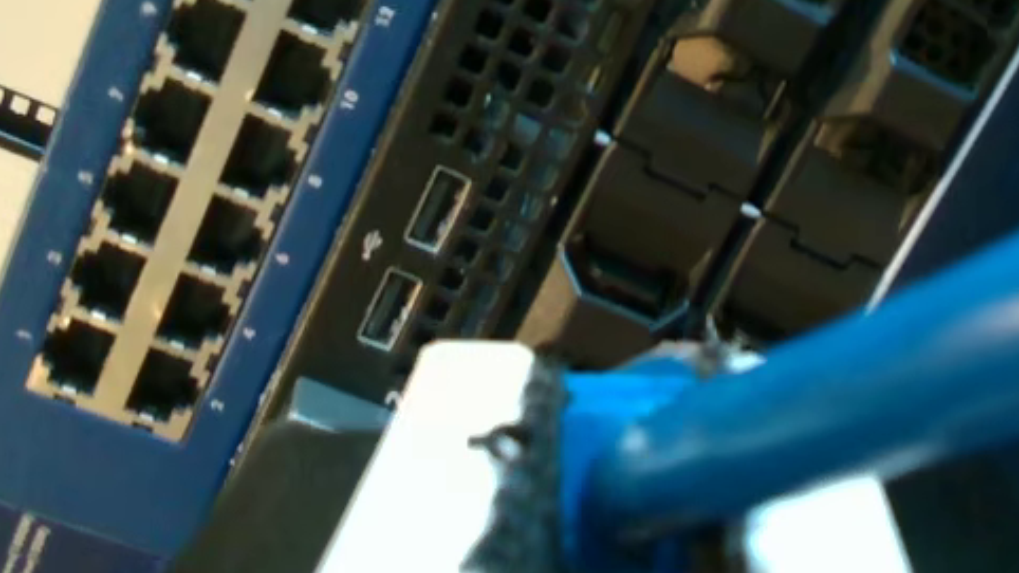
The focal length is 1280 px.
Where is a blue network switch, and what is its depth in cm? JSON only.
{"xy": [125, 358], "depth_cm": 22.4}
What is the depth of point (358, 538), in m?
0.08
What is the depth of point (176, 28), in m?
0.21
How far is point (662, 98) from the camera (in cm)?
21.3
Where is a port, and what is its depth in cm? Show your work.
Location: (398, 290)
Endpoints: (372, 345), (407, 275)
Apparent size = √((407 - 372)² + (345 - 275)²) = 78 px
Real size ≈ 1.4 cm
Distance from the camera = focal length · real size / apparent size = 1280 · 1.4 / 78 = 23.0 cm
